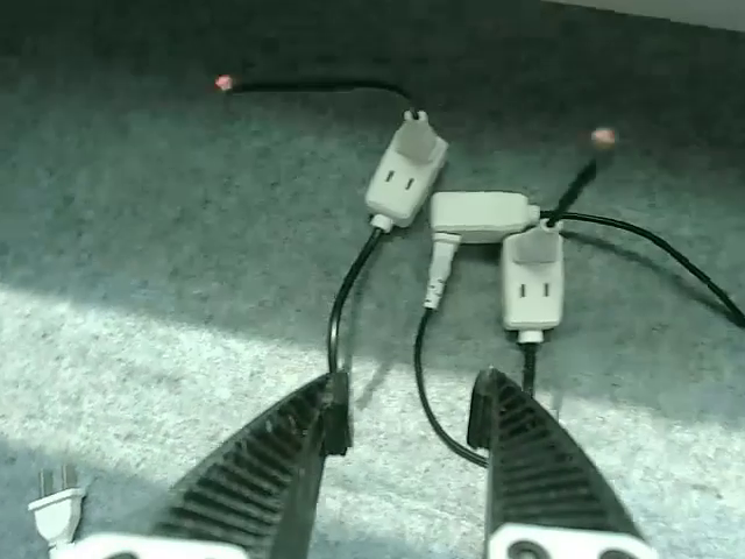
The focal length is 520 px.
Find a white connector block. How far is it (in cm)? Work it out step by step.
Position in the image: (477, 216)
Edges: (431, 217), (538, 217)
Size in pixels = 538 - 431 = 107 px
Actual size ≈ 5.7 cm
Distance = focal length · actual size / size in pixels = 520 · 5.7 / 107 = 27.7 cm
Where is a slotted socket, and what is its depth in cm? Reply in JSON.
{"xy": [405, 175], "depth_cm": 28.2}
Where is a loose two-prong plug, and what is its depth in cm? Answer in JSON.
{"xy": [51, 511], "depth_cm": 27.3}
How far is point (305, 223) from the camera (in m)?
0.296
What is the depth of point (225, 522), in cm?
8.2
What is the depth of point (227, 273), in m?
0.293
